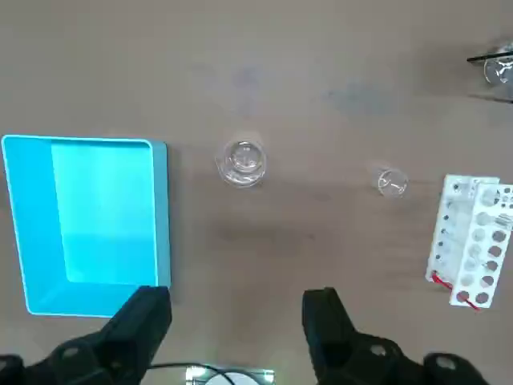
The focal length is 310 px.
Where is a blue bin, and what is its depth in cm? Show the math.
Position in the image: (160, 217)
Edge pixels: (84, 138), (88, 316)
Size in the image = sqrt((88 - 84)^2 + (316 - 138)^2) = 178 px
True size: about 33.8 cm
Depth = focal length * true size / size in the image = 310 * 33.8 / 178 = 58.9 cm
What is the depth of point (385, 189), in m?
0.60
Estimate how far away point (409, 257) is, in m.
0.63
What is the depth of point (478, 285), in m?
0.54
